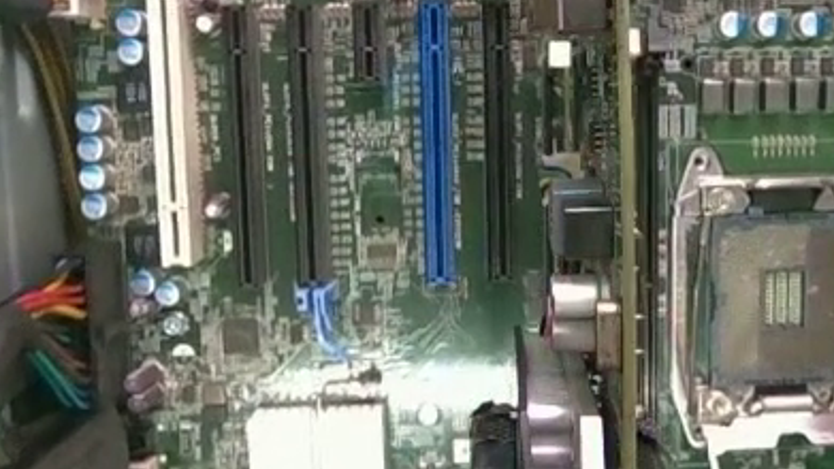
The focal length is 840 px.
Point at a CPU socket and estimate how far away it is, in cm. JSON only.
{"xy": [786, 278], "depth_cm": 28.5}
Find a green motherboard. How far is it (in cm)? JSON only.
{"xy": [372, 299], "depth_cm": 27.9}
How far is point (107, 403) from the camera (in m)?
0.255
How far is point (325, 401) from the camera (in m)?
0.280
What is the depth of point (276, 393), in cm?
28.0
